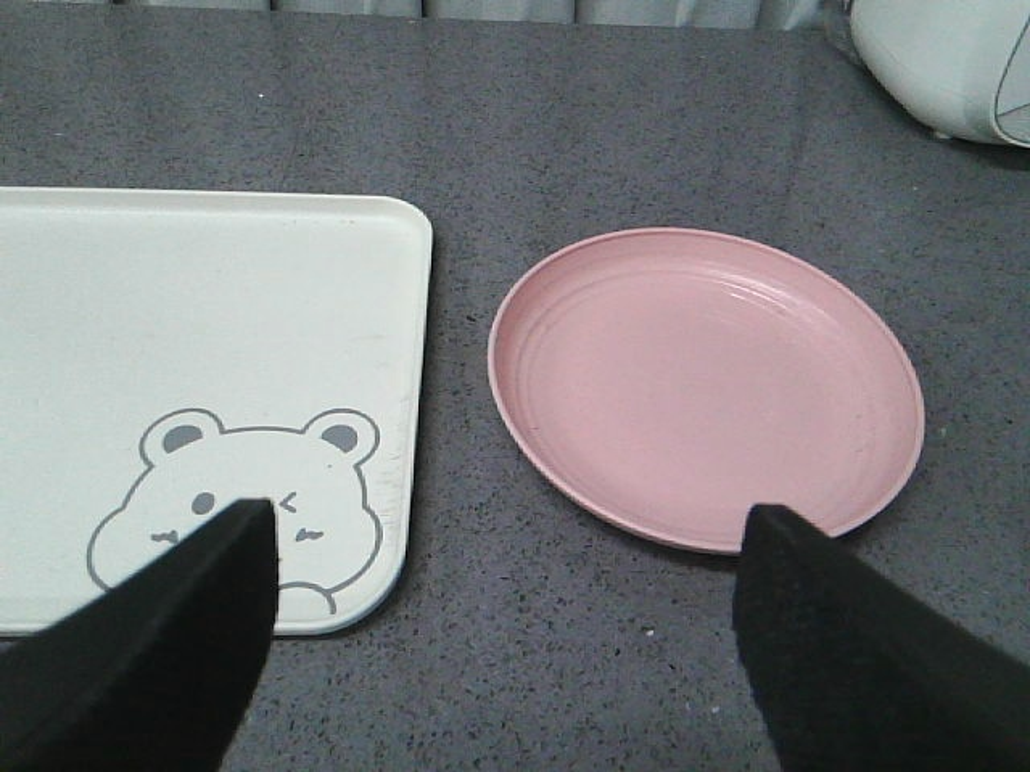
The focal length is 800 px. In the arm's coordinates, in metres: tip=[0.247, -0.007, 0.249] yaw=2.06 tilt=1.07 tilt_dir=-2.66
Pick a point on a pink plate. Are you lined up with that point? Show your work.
Pink plate: at (710, 386)
Spot straight below the gripper: below the picture
Gap right in the picture: about 0.101 m
Gap up in the picture: about 0.188 m
Picture right, in the arm's axes = (cos(yaw), sin(yaw)) = (cos(2.06), sin(2.06)) = (-0.470, 0.883)
Picture up, in the arm's axes = (-sin(yaw), cos(yaw)) = (-0.883, -0.470)
Move = gap right * picture right + gap up * picture up = 0.101 * (-0.470, 0.883) + 0.188 * (-0.883, -0.470) = (-0.213, 0.001) m
Goal = tip + move = (0.247, -0.007) + (-0.213, 0.001) = (0.034, -0.006) m
Length of the move = sqrt((-0.213)^2 + 0.001^2) = 0.213 m
Lined up (within 0.02 m)? 0.213 >= 0.02, so no
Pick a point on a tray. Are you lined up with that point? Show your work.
Tray: at (193, 306)
Spot straight below the gripper: below the picture
Gap right in the picture: about -0.162 m
Gap up in the picture: about 0.237 m
Picture right, in the arm's axes = (cos(yaw), sin(yaw)) = (cos(2.06), sin(2.06)) = (-0.470, 0.883)
Picture up, in the arm's axes = (-sin(yaw), cos(yaw)) = (-0.883, -0.470)
Move = gap right * picture right + gap up * picture up = -0.162 * (-0.470, 0.883) + 0.237 * (-0.883, -0.470) = (-0.133, -0.254) m
Goal = tip + move = (0.247, -0.007) + (-0.133, -0.254) = (0.114, -0.261) m
Length of the move = sqrt((-0.133)^2 + (-0.254)^2) = 0.287 m
Lined up (within 0.02 m)? 0.287 >= 0.02, so no
